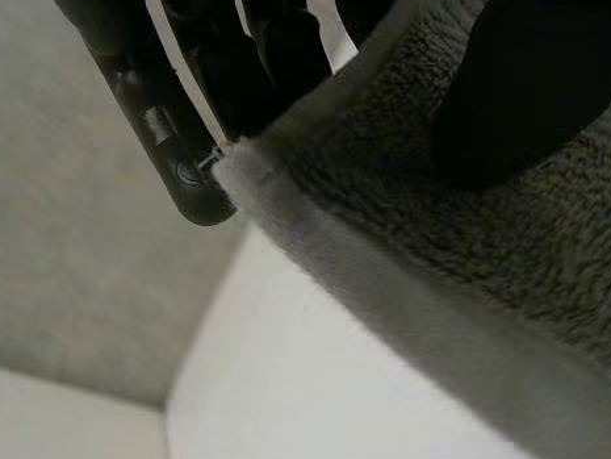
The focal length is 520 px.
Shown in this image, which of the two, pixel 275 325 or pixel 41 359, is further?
pixel 41 359

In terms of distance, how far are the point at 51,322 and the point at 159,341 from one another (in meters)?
0.13

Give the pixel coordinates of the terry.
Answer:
(543, 265)

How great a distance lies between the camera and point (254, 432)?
1.343 feet

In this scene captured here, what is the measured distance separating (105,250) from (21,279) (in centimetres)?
9.5

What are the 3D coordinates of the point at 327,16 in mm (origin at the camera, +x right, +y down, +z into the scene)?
(29, -275, 656)

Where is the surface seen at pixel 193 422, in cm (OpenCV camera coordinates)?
(-11.6, 20.2, 55.4)

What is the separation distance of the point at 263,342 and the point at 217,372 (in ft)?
0.36

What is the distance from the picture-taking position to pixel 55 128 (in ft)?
1.95

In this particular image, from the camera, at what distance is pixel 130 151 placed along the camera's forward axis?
2.046ft

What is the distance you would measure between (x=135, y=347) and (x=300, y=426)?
0.39m

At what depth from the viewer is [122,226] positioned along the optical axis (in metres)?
0.64

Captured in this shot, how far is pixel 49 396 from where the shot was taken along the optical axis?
61.8 centimetres

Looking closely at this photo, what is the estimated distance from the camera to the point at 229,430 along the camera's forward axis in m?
0.46

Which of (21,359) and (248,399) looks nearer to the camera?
(248,399)

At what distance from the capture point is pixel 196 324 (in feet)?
2.27

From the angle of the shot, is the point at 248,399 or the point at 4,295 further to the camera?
the point at 4,295

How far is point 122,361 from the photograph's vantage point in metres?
0.68
